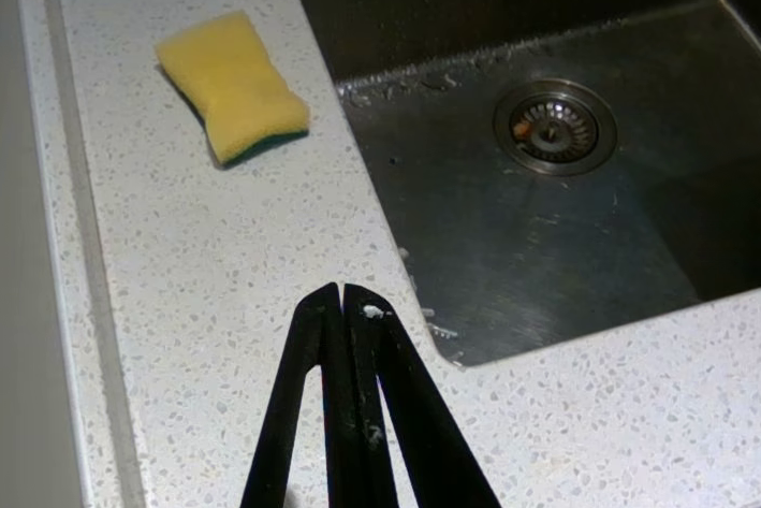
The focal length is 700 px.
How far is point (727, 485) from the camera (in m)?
0.314
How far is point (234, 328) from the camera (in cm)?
36.0
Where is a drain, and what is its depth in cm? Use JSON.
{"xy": [555, 124], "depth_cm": 68.5}
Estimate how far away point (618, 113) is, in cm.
68.4
